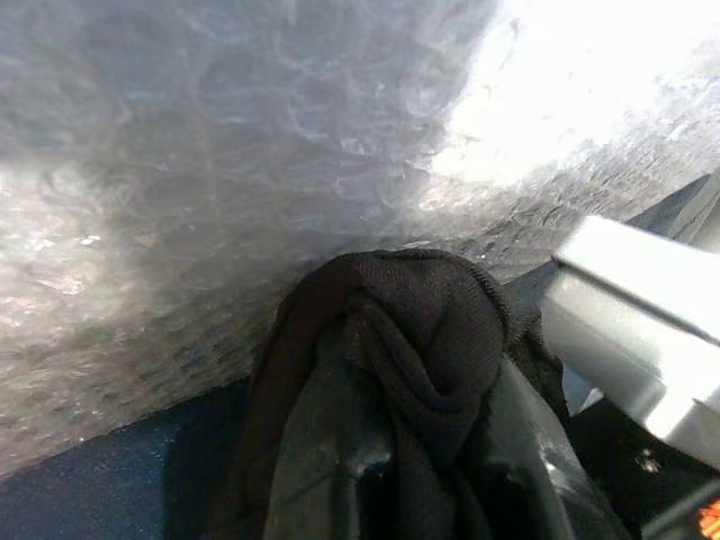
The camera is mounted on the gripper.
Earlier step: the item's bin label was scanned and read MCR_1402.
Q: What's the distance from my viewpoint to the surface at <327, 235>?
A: 8.3 cm
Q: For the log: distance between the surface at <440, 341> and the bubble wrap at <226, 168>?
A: 3.9 cm
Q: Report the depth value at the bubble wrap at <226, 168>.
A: 6.4 cm
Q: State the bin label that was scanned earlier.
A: MCR_1402
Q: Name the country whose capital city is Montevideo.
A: Montevideo is the capital of Uruguay.
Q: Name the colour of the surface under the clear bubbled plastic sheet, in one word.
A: Blue
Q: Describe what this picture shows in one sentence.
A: A dark gripper holds a bunched black cloth in front of a sheet of clear bubble wrap, with a silvery-white object at the right and a dark blue surface below.
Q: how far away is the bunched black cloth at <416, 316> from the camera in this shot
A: 6.8 cm
